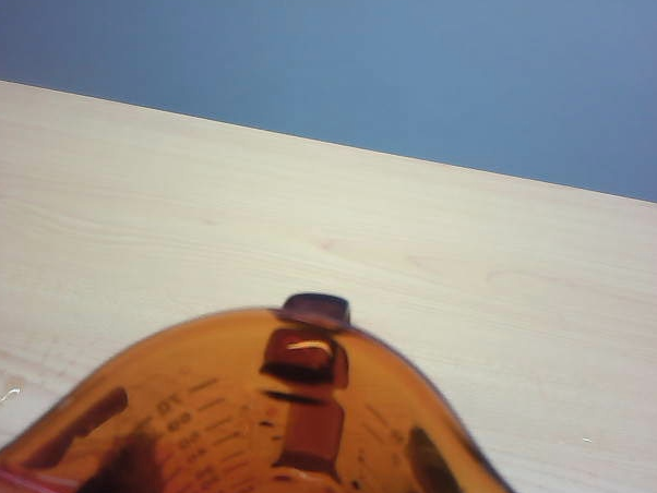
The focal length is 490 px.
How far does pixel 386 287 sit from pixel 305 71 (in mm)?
262

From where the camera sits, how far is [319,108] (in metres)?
0.522

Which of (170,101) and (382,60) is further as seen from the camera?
(170,101)

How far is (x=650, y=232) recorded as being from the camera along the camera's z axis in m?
0.482

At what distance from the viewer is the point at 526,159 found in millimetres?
527

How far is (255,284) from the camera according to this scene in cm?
33.3

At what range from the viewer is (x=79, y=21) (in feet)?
1.644

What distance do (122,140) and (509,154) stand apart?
1.277 feet

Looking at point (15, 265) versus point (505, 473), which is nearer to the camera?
point (505, 473)

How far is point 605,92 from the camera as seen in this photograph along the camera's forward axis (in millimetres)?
478

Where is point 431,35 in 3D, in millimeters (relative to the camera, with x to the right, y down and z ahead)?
(96, -197, 467)

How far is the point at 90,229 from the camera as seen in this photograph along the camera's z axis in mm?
354

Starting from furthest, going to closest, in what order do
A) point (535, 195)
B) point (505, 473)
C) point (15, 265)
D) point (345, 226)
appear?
point (535, 195)
point (345, 226)
point (15, 265)
point (505, 473)

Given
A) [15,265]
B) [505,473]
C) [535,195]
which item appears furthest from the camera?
[535,195]

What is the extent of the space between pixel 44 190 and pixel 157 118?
0.569 ft

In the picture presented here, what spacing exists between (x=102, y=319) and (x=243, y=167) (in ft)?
0.721

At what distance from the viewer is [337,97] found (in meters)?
0.513

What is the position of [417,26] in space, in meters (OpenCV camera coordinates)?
(0.082, -0.204, 0.464)

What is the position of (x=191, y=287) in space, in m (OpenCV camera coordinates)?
(-0.089, 0.026, 0.321)

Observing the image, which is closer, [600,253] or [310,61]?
[600,253]

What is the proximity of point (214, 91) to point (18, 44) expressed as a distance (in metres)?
0.212

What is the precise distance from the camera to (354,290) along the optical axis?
34.3 centimetres

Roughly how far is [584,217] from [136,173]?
0.419 meters
